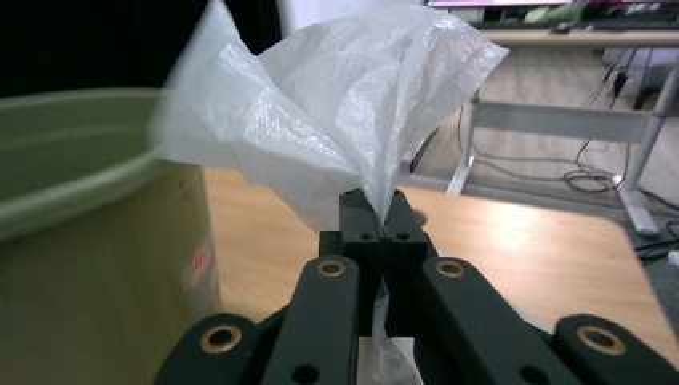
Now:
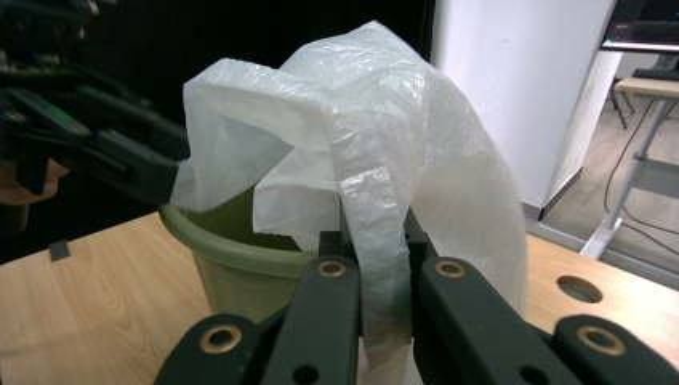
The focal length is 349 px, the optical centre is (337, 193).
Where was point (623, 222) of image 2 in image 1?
[475, 158]
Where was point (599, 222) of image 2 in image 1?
[458, 163]
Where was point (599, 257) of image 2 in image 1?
[461, 192]
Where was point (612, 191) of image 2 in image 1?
[462, 134]
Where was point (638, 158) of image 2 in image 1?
[472, 101]
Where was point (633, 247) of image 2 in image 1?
[485, 178]
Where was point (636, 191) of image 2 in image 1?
[480, 131]
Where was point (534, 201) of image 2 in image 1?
[403, 156]
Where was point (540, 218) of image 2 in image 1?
[412, 171]
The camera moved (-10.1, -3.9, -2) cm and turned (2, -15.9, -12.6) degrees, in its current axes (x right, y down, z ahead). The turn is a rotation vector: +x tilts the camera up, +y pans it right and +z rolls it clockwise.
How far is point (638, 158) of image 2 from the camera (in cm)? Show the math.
In image 1: (472, 101)
Lens distortion: small
Without the rotation = (472, 101) rotated by (-2, 15.9, 12.6) degrees = (618, 148)
Disparity in x = 618 − 638 = -20 px
Pixels from centre = 618 − 337 = 281 px
Depth = (focal length × move right − pixels from centre × move ahead) ÷ disparity = (349 × (-10.1) − 281 × (-2)) ÷ (-20) = (-3524.9 − (-562)) ÷ (-20) = -2962.9 ÷ (-20) = 148.1 cm
